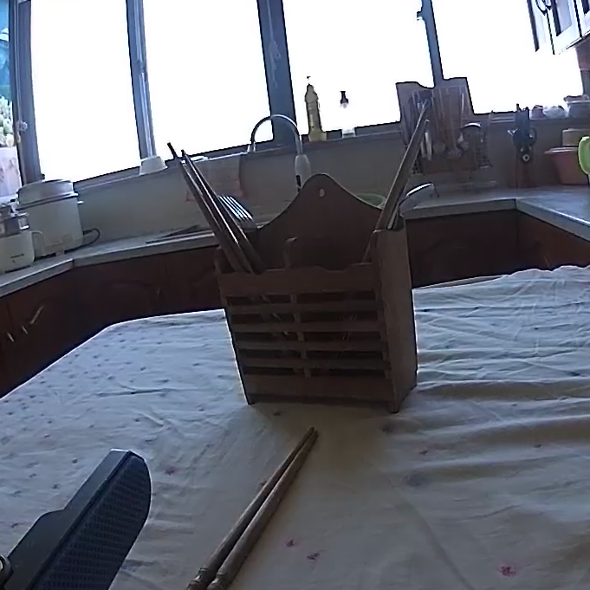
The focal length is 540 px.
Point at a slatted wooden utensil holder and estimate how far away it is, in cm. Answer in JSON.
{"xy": [320, 328], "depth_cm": 41.1}
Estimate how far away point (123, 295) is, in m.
1.608
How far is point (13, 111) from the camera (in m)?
2.090
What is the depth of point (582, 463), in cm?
29.5
